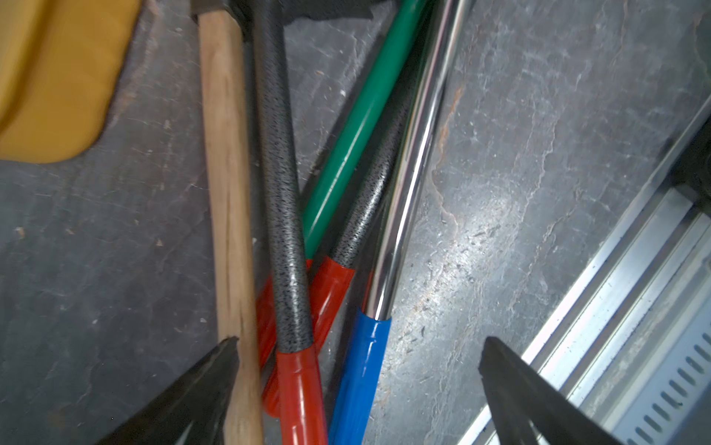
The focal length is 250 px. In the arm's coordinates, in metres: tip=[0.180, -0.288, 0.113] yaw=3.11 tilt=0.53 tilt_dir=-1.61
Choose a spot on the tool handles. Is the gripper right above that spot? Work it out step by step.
Tool handles: at (346, 161)
Spot straight below the gripper: (357, 293)
Error right in the picture ≈ -0.008 m
Error up in the picture ≈ 0.093 m
Picture right, in the arm's axes = (cos(yaw), sin(yaw)) = (cos(3.11), sin(3.11)) = (-1.000, 0.032)
Picture up, in the arm's axes = (-sin(yaw), cos(yaw)) = (-0.032, -1.000)
Move = error right × picture right + error up × picture up = -0.008 × (-1.000, 0.032) + 0.093 × (-0.032, -1.000) = (0.005, -0.093) m
New position = tip + move = (0.180, -0.288) + (0.005, -0.093) = (0.185, -0.381) m
Length of the move = √(0.005² + (-0.093)²) = 0.093 m
Lined up (within 0.02 m)? 0.093 ≥ 0.02, so no
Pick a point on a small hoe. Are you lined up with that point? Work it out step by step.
Small hoe: at (225, 154)
Spot straight below the gripper: (357, 293)
Error right in the picture ≈ -0.088 m
Error up in the picture ≈ 0.094 m
Picture right, in the arm's axes = (cos(yaw), sin(yaw)) = (cos(3.11), sin(3.11)) = (-1.000, 0.032)
Picture up, in the arm's axes = (-sin(yaw), cos(yaw)) = (-0.032, -1.000)
Move = error right × picture right + error up × picture up = -0.088 × (-1.000, 0.032) + 0.094 × (-0.032, -1.000) = (0.085, -0.097) m
New position = tip + move = (0.180, -0.288) + (0.085, -0.097) = (0.265, -0.385) m
Length of the move = √(0.085² + (-0.097)²) = 0.129 m
Lined up (within 0.02 m)? 0.129 ≥ 0.02, so no
